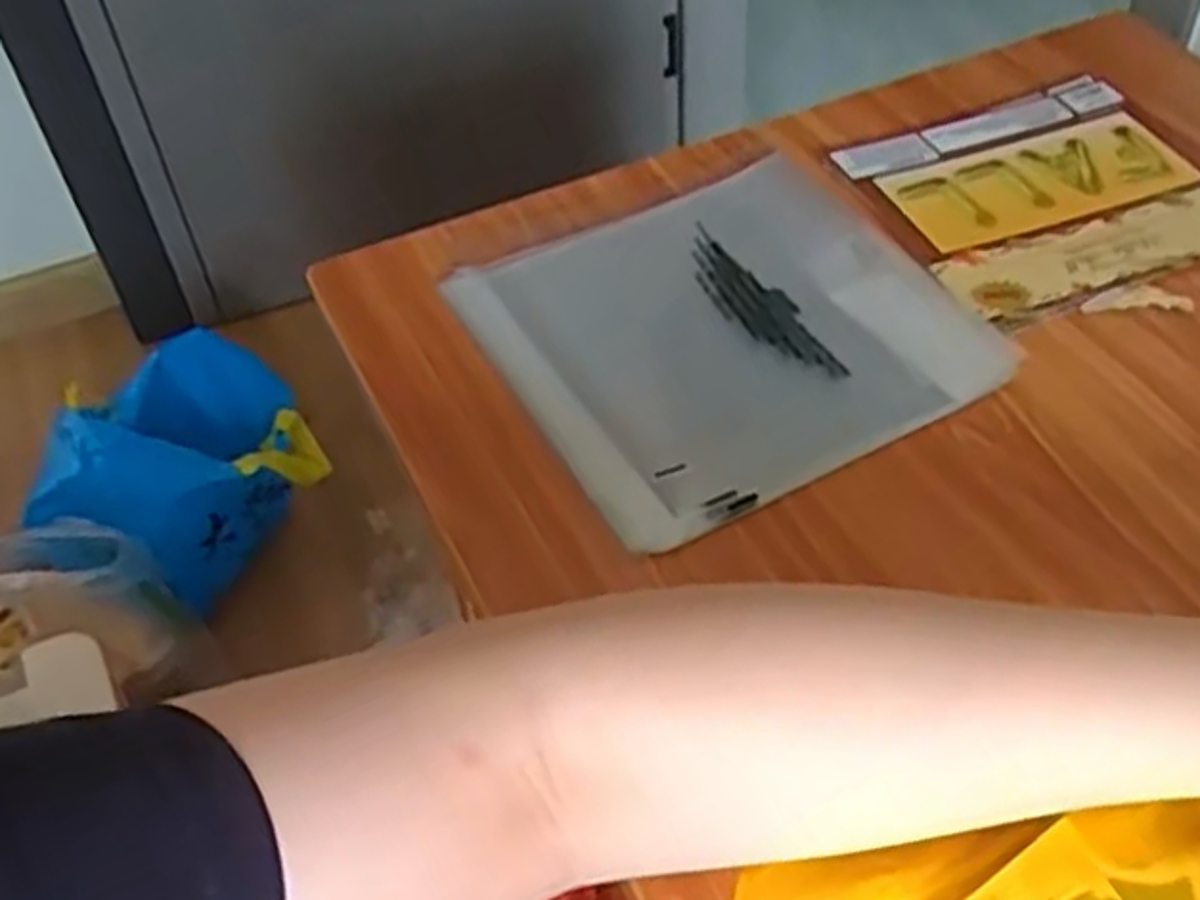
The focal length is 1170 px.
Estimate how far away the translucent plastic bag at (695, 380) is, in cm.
56.7
